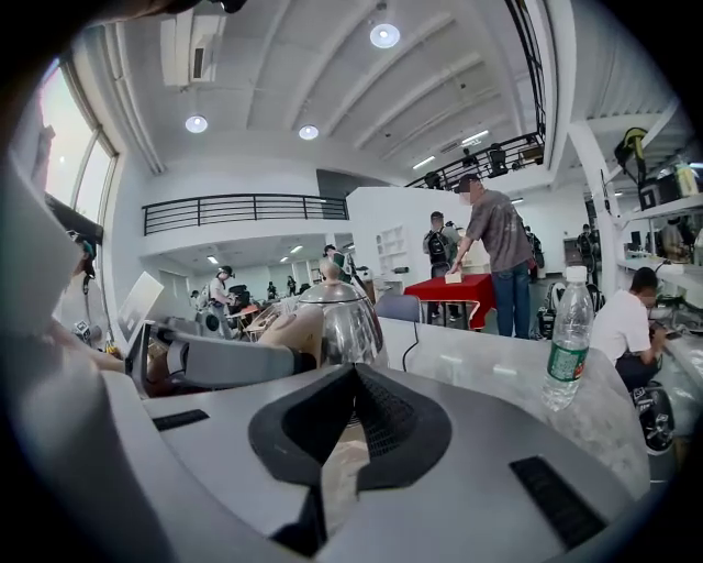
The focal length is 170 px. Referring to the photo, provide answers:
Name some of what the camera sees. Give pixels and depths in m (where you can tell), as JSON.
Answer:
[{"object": "shiny steel kettle", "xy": [342, 319], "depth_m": 0.186}, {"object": "plastic water bottle", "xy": [570, 330]}]

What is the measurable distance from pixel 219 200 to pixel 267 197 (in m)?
1.262

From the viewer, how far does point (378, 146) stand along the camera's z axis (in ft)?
17.539

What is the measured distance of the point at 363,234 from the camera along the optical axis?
186.50 inches

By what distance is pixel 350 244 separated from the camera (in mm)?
5912

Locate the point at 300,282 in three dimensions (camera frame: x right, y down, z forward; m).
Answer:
(-2.162, 0.022, 6.521)

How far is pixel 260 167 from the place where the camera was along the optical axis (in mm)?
3763

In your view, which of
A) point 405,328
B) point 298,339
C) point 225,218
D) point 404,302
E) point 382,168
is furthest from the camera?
point 382,168

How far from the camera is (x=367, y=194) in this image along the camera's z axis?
4.423 m

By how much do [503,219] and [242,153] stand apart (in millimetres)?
5807

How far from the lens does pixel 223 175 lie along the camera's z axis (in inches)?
127.32

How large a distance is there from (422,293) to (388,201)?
3.227 meters

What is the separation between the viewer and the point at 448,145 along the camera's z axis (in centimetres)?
490.6

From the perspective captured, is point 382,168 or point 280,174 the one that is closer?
point 280,174

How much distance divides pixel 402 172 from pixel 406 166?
331 millimetres

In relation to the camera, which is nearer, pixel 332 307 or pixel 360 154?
pixel 332 307

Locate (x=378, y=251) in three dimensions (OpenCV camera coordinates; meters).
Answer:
(0.657, -0.812, 4.381)

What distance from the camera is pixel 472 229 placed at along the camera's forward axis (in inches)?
46.10
